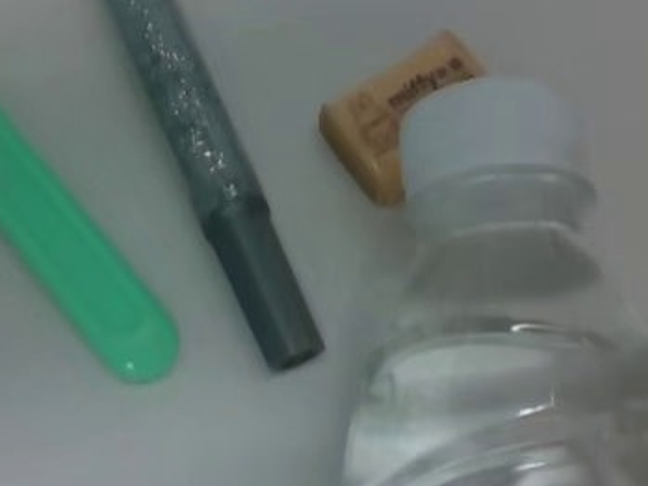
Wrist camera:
<question>If I'm looking through this camera, how far away is the point @ 181,117?</question>
<answer>0.218 metres</answer>
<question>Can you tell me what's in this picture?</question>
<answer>A clear plastic bottle with a white cap, a small tan block with printing on it, a dark glittery pen-like object and a green plastic handle are on a pale surface.</answer>
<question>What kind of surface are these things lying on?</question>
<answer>They are on a plain, smooth, pale grey or white surface.</answer>
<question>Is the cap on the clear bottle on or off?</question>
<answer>It's on.</answer>
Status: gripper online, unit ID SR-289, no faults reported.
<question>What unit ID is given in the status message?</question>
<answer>SR-289</answer>
<question>What's the camera depth reading for the surface at 223,236?</question>
<answer>0.213 metres</answer>
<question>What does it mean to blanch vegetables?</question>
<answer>Boil them briefly, then chill them in ice water.</answer>
